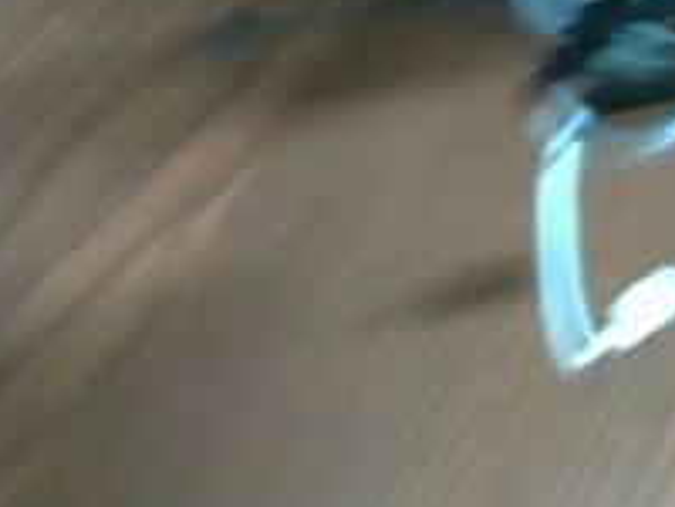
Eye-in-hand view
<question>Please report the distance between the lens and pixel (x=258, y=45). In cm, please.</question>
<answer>About 37.9cm from the camera.</answer>
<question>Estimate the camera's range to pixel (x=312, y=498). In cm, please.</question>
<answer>Somewhere near 31.8cm.</answer>
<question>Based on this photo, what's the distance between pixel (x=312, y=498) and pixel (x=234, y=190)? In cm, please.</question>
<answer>Looks like 10.0cm.</answer>
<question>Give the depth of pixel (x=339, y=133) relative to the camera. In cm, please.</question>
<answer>I'd estimate 36.6cm.</answer>
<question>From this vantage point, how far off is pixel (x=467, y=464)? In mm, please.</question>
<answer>Maybe 322mm.</answer>
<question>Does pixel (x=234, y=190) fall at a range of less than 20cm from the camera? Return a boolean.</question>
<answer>false</answer>
